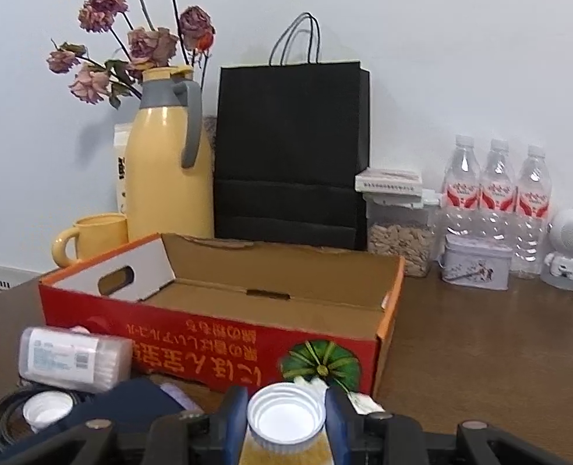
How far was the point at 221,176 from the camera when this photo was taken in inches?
29.16

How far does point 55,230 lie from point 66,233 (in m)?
0.525

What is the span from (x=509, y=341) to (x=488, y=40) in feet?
1.706

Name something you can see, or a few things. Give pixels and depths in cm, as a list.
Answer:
- box (227, 334): 31.0 cm
- white bottle cap (286, 421): 12.1 cm

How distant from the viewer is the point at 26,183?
1063 mm

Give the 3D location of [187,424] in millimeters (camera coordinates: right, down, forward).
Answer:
(-22, 42, 87)

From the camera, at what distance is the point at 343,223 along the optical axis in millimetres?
674

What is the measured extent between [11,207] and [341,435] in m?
1.319

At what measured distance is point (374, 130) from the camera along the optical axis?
746 mm

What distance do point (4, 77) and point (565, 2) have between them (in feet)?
4.539

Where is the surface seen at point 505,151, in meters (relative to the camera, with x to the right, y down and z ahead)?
(0.360, -0.146, 0.649)

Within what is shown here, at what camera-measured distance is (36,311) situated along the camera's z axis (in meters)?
0.484

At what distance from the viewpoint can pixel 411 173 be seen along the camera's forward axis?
2.276 feet

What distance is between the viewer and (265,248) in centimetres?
53.5

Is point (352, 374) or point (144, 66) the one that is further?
point (144, 66)

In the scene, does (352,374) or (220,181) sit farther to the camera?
(220,181)

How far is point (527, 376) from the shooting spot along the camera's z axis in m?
0.351

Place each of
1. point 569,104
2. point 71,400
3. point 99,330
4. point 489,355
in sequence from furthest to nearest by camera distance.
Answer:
point 569,104
point 489,355
point 99,330
point 71,400
